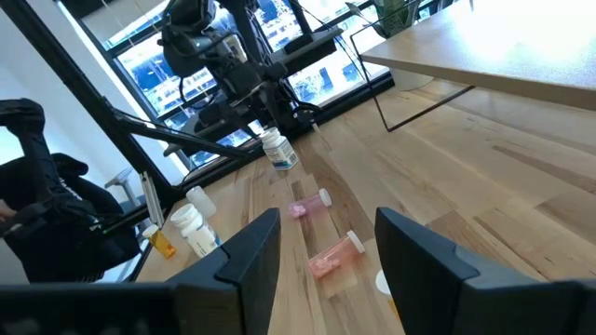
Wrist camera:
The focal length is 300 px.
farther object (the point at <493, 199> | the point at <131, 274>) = the point at <131, 274>
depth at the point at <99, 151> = 224 centimetres
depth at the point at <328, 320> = 28 centimetres
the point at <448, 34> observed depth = 34 centimetres
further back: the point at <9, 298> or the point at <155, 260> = the point at <155, 260>
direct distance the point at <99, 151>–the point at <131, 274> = 212 centimetres
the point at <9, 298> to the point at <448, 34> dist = 40 centimetres
